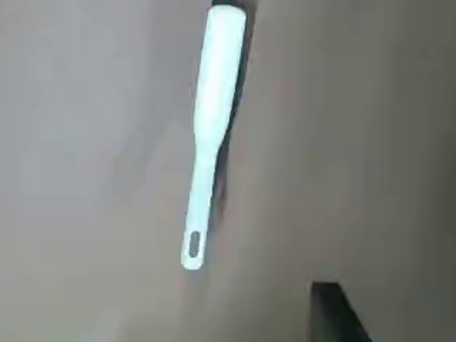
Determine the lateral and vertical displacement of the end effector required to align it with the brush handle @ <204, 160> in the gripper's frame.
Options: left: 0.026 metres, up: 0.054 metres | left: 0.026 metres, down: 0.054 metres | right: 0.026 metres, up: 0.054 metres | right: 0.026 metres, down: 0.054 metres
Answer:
right: 0.026 metres, down: 0.054 metres
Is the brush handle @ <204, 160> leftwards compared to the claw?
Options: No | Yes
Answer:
No
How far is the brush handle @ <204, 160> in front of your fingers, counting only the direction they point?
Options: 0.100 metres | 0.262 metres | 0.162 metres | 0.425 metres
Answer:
0.425 metres
